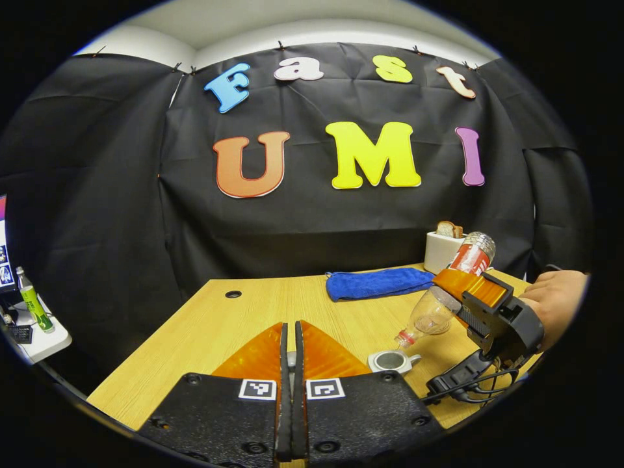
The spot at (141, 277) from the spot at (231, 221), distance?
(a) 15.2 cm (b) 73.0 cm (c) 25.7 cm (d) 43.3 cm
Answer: (d)
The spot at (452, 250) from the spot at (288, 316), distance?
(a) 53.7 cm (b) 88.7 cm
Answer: (a)
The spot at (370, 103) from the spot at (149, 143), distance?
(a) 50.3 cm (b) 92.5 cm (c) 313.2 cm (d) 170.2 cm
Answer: (b)
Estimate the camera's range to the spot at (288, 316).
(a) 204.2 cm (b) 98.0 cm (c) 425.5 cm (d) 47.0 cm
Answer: (d)
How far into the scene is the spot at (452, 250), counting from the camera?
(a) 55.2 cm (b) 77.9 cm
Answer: (a)
